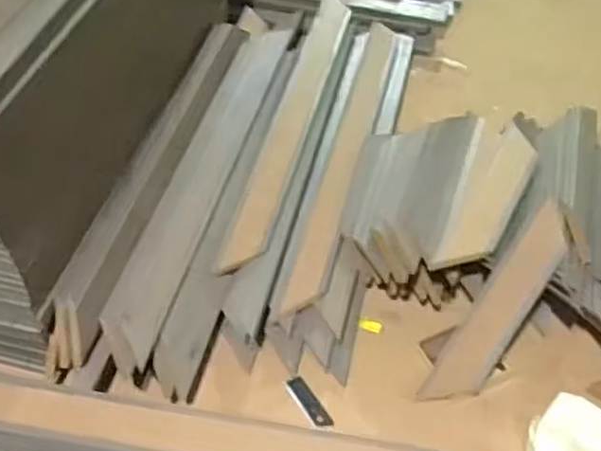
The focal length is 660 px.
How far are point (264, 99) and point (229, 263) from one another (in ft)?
0.79

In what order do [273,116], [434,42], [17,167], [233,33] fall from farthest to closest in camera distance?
[434,42]
[233,33]
[273,116]
[17,167]

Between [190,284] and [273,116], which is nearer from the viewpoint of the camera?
[190,284]

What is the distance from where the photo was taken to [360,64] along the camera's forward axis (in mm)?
890

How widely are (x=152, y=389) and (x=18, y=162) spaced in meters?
0.25

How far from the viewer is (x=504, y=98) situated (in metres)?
0.89

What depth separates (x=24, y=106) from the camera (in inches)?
19.32

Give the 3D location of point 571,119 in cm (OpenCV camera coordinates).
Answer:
(28.8, -11.2, 71.0)

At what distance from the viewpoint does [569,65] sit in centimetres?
95.0

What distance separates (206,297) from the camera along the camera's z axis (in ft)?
2.12

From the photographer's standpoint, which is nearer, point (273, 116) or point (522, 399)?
point (522, 399)

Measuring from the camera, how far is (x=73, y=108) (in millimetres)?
570

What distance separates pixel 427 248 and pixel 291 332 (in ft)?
0.50

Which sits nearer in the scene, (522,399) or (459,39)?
(522,399)

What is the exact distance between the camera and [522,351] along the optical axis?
638mm

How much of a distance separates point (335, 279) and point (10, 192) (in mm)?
315

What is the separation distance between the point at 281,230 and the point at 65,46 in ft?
0.93

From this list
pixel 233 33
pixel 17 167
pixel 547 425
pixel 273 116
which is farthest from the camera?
pixel 233 33

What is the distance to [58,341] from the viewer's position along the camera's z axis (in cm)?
59.1

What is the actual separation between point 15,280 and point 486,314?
406 mm

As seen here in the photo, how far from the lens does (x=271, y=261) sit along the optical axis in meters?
0.68

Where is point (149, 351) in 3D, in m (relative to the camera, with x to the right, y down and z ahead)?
(-0.135, 0.112, 0.593)

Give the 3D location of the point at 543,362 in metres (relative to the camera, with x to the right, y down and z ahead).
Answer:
(0.231, 0.130, 0.635)
